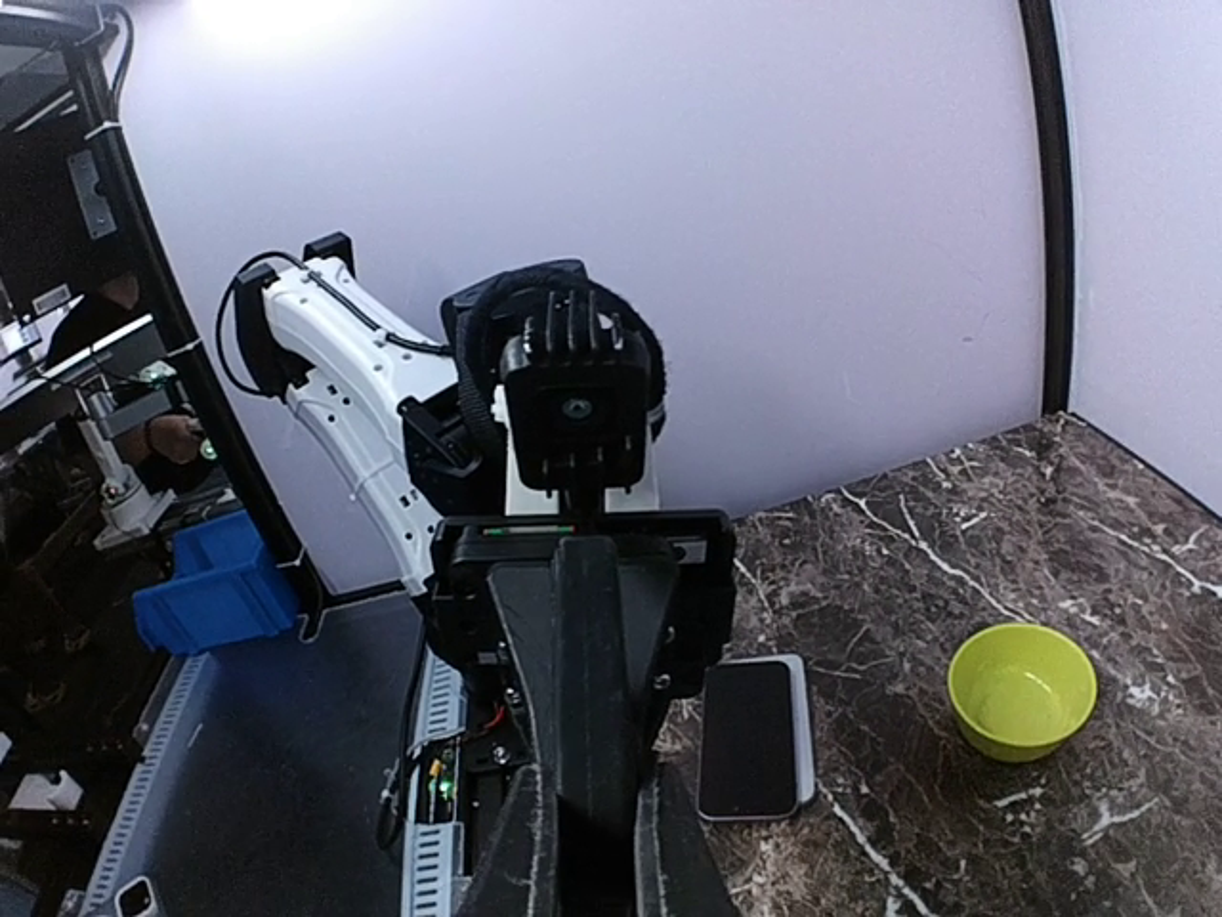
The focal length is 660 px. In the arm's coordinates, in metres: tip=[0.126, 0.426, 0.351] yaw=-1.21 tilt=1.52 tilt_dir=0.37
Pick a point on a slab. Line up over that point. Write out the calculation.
Slab: pixel (749, 742)
Spot straight below the gripper: (595, 792)
Gap right in the image ≈ 0.040 m
Gap up in the image ≈ 0.239 m
Image right, in the arm's axes = (cos(yaw), sin(yaw)) = (cos(-1.21), sin(-1.21)) = (0.353, -0.936)
Image up, in the arm's axes = (-sin(yaw), cos(yaw)) = (0.936, 0.353)
Move = gap right × image right + gap up × image up = 0.040 × (0.353, -0.936) + 0.239 × (0.936, 0.353) = (0.238, 0.047) m
Goal = tip + move = (0.126, 0.426) + (0.238, 0.047) = (0.364, 0.473) m
Distance to move = √(0.238² + 0.047²) = 0.243 m
Already lined up (within 0.02 m)? 0.243 ≥ 0.02, so no
